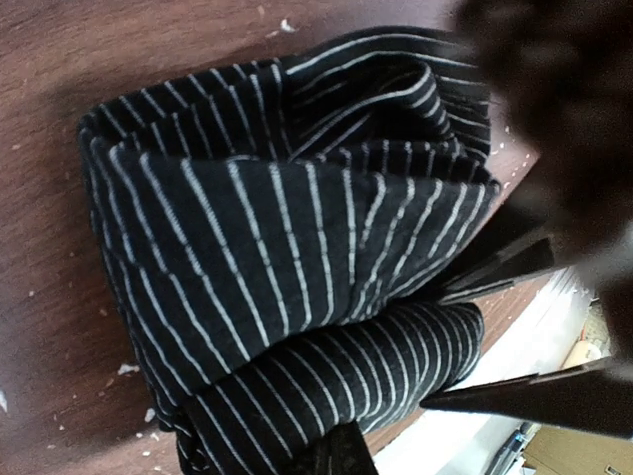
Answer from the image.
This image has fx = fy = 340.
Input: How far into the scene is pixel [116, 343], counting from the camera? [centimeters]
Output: 7.4
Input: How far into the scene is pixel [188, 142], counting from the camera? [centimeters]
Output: 6.3
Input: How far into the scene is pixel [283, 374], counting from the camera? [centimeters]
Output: 6.5
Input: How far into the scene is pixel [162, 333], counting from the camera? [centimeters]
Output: 5.6
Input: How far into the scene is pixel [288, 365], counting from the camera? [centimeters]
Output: 6.7
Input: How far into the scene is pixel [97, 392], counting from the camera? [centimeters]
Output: 7.4
